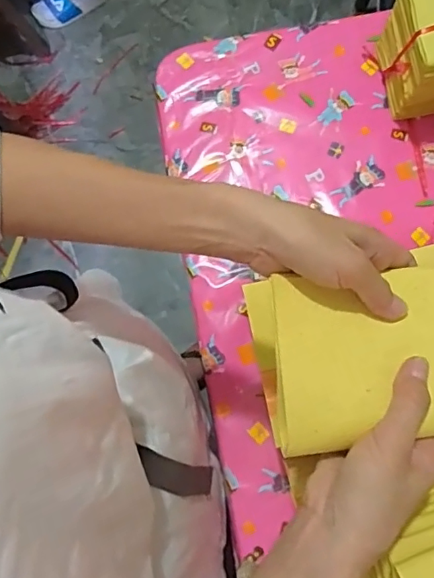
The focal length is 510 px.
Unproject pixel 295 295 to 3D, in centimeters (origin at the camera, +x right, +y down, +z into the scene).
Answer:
(5.1, 0.3, 32.5)

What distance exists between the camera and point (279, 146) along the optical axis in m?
0.66

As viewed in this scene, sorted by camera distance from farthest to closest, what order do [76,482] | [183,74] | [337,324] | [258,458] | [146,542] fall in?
[183,74] → [258,458] → [146,542] → [337,324] → [76,482]

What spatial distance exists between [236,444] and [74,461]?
0.35 metres

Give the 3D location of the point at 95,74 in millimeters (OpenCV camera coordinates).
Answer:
(-362, -643, 1485)

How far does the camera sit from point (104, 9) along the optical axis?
4.846ft

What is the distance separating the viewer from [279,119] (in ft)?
2.16

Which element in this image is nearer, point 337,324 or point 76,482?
point 76,482

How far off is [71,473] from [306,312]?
159mm

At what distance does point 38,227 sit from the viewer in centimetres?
35.0

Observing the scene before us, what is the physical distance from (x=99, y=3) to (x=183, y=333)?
101.5cm

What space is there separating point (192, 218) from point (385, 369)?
154mm

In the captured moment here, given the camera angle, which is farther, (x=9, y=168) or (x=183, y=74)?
(x=183, y=74)

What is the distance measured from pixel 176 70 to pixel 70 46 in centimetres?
98.8

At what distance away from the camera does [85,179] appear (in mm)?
330

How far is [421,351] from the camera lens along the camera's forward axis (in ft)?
1.08

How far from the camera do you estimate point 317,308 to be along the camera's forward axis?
32.8 centimetres

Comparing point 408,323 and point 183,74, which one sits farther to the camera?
point 183,74

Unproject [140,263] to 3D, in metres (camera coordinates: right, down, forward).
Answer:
(-0.201, -0.075, 1.380)

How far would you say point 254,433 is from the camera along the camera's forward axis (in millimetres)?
616

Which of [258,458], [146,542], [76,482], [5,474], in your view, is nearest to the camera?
[5,474]

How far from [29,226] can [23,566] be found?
199 mm

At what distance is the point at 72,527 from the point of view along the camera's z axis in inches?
11.08
